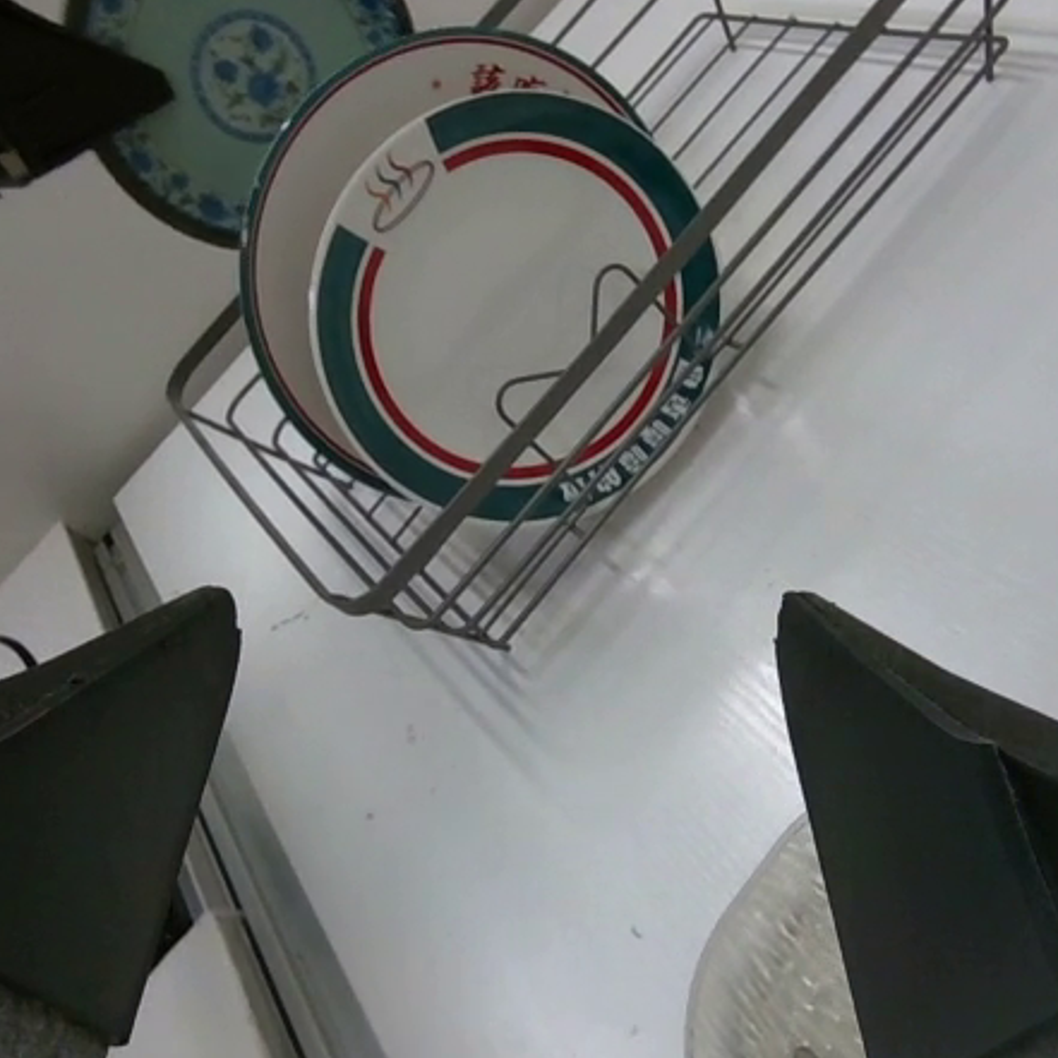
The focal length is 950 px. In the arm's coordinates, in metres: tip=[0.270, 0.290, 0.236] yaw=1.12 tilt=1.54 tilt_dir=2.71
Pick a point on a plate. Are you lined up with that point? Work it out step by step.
Plate: pixel (248, 10)
Where the gripper would land if it went straight down: (890, 918)
Gap right in the image ≈ -0.129 m
Gap up in the image ≈ 0.321 m
Image right, in the arm's axes = (cos(yaw), sin(yaw)) = (cos(1.12), sin(1.12)) = (0.436, 0.900)
Image up, in the arm's axes = (-sin(yaw), cos(yaw)) = (-0.900, 0.436)
Move = gap right × image right + gap up × image up = -0.129 × (0.436, 0.900) + 0.321 × (-0.900, 0.436) = (-0.345, 0.024) m
New position = tip + move = (0.270, 0.290) + (-0.345, 0.024) = (-0.075, 0.314) m
Length of the move = √((-0.345)² + 0.024²) = 0.346 m
Lined up (within 0.02 m)? 0.346 ≥ 0.02, so no
